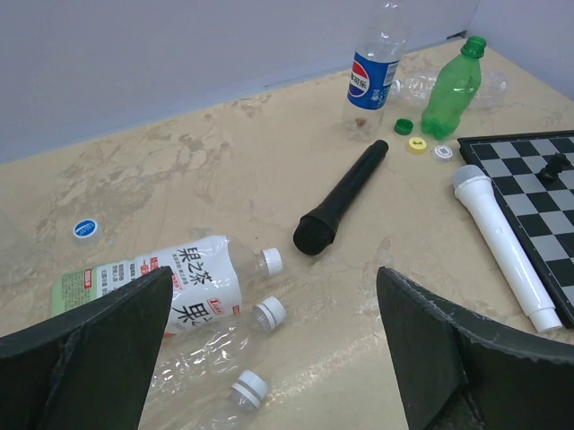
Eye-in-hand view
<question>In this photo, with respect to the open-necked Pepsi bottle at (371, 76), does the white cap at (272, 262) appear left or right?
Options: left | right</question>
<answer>left</answer>
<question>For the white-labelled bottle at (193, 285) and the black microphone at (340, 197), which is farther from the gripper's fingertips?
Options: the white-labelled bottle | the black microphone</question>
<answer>the black microphone</answer>
